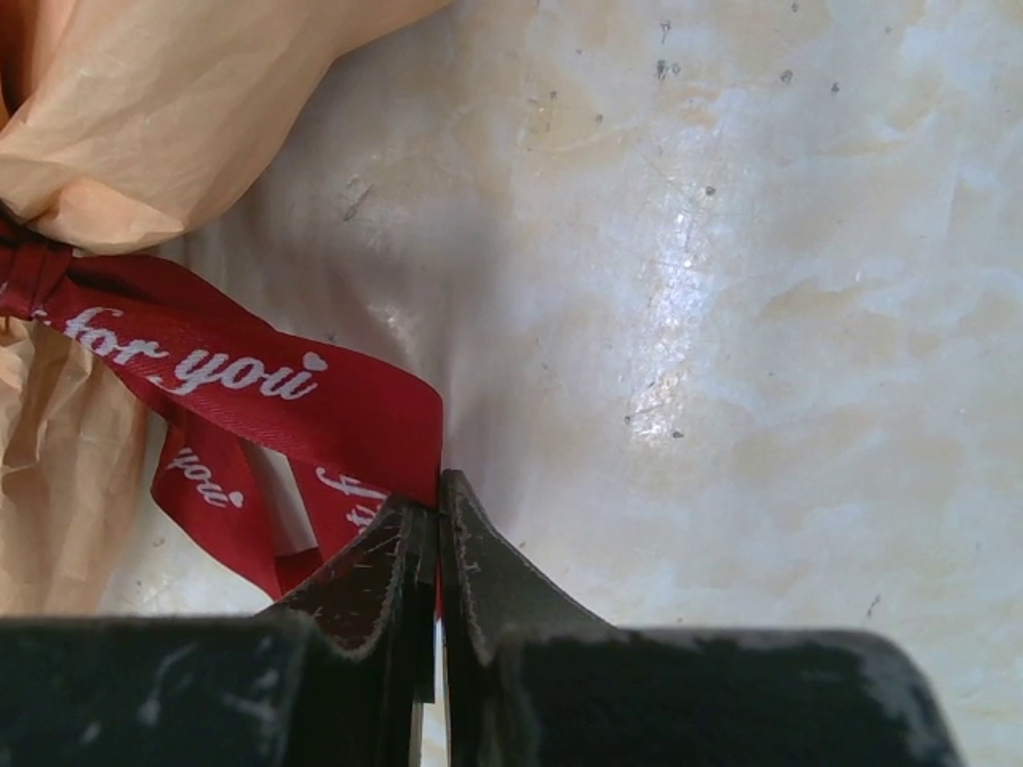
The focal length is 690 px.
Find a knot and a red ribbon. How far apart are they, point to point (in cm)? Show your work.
Knot: pixel (42, 256), depth ≈ 10.6 cm
Red ribbon: pixel (240, 382), depth ≈ 11.0 cm
Difference in the image plane ≈ 3.6 cm
Depth difference = 11.0 - 10.6 = 0.4 cm
Straight-line distance = √(difference in the image plane² + depth difference²) = √(3.6² + 0.4²) = 3.6 cm
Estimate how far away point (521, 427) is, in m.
0.169
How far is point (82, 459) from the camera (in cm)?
14.0
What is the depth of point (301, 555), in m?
0.175
